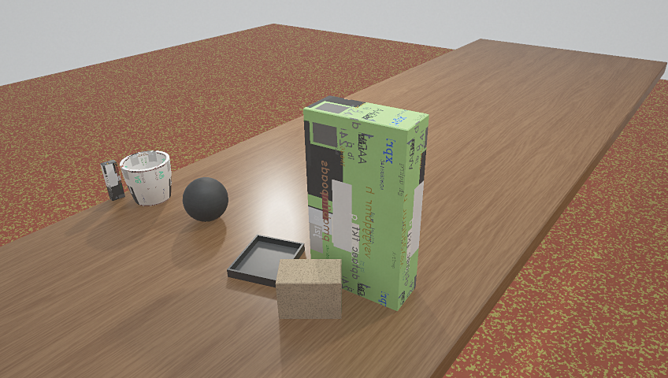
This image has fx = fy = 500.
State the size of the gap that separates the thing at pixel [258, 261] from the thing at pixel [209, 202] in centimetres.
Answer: ~6.2 cm
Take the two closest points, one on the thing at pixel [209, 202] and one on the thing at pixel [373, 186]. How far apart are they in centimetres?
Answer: ~15.5 cm
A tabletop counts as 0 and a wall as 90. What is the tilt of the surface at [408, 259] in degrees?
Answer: ~90°
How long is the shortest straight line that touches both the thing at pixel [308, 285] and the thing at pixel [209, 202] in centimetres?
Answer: ~15.7 cm
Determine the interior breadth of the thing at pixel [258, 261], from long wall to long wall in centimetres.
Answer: ~5.7 cm
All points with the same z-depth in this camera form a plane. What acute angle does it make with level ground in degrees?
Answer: ~61°
